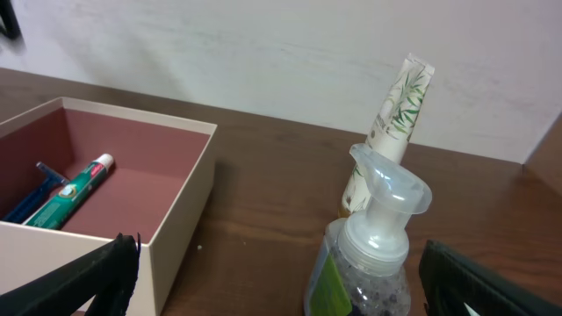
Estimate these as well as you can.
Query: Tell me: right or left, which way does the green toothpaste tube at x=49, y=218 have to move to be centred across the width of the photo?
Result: right
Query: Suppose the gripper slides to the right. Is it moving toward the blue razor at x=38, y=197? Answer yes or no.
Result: no
